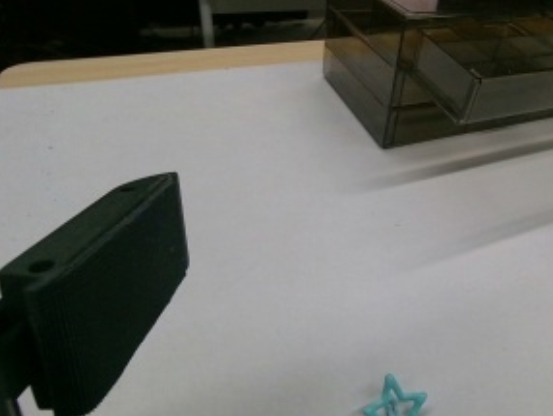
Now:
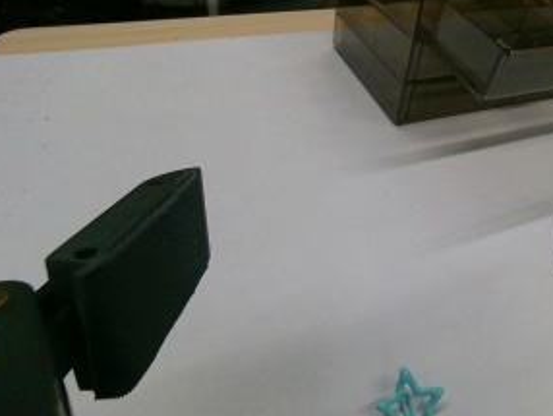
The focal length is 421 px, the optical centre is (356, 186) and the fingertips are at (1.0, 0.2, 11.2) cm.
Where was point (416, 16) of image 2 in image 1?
[398, 47]
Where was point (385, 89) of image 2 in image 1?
[372, 115]
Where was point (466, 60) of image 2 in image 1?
[444, 88]
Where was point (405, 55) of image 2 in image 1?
[388, 83]
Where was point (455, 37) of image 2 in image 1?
[434, 66]
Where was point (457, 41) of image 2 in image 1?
[436, 70]
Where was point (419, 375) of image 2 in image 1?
[403, 381]
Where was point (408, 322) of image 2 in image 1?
[394, 332]
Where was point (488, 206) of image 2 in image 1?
[471, 222]
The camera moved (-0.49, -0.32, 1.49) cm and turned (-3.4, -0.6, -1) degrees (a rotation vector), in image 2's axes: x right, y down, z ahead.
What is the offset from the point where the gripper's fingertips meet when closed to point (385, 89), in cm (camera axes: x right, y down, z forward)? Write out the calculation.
Same point in image 1: (372, 115)
Lens distortion: small
Without the rotation = (372, 115) rotated by (3.4, 0.6, 1) degrees = (378, 89)
Shift in x = 378 - 385 = -7 px, too small to triangulate
Depth by eye ~ 32.4 cm
Right of the camera = (x - centre x) * depth / focal length = (385 - 356) * 32.4 / 421 = 2.2 cm
Down from the camera = (y - centre y) * depth / focal length = (89 - 186) * 32.4 / 421 = -7.5 cm
Offset = (right, down, depth) - fingertips = (2.2, -7.5, 32.4) - (1.0, 0.2, 11.2) = (1.2, -7.7, 21.2) cm
Is that point where the fingertips would close? no
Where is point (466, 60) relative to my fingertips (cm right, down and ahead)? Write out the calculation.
Same point in image 1: (444, 88)
Lens distortion: small
Without the rotation = (444, 88) rotated by (3.4, 0.6, 1) degrees = (452, 63)
Shift in x = 452 - 466 = -14 px
Pixels from centre = 452 - 356 = 96 px
Depth = (focal length * move right - pixels from centre * move ahead) / shift = (421 * (-0.49) - 96 * 1.49) / (-14) = (-206.29 - 143.04) / (-14) = -349.33 / (-14) = 25.0 cm
Right of the camera = (x - centre x) * depth / focal length = (466 - 356) * 25.0 / 421 = 6.5 cm
Down from the camera = (y - centre y) * depth / focal length = (60 - 186) * 25.0 / 421 = -7.5 cm
Offset = (right, down, depth) - fingertips = (6.5, -7.5, 25.0) - (1.0, 0.2, 11.2) = (5.5, -7.7, 13.8) cm
Is that point where the fingertips would close? no
